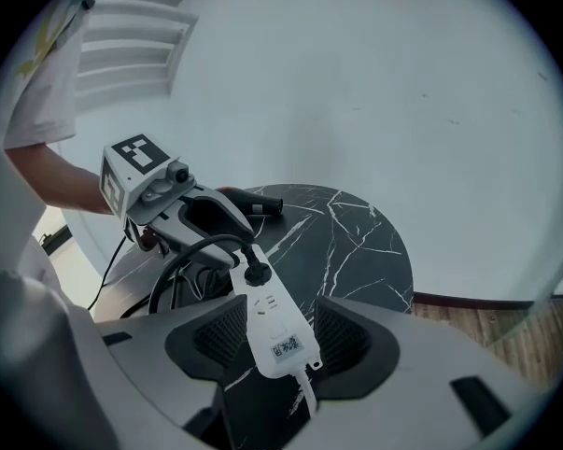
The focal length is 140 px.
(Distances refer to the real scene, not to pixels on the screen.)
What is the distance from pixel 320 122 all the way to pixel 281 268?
0.55m

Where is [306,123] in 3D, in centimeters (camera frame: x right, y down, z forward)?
(10.0, -40.6, 48.8)

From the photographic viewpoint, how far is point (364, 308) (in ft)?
0.21

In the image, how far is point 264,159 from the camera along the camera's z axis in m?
0.65

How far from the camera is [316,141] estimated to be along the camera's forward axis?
0.51 m

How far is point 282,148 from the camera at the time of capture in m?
0.59

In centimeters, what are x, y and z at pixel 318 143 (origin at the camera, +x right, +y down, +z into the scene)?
(14.9, -32.8, 50.8)

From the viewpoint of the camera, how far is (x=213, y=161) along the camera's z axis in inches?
31.68

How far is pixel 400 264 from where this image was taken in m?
0.17

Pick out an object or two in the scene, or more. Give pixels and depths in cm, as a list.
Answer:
- black hair dryer (256, 205): 34.6 cm

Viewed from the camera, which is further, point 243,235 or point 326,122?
point 326,122

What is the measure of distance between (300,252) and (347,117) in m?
0.52

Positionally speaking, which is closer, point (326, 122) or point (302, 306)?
point (302, 306)

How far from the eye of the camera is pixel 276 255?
239 mm

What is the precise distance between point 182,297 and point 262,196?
10.96 inches

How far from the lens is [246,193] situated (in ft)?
1.18

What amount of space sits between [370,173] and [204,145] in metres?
0.95
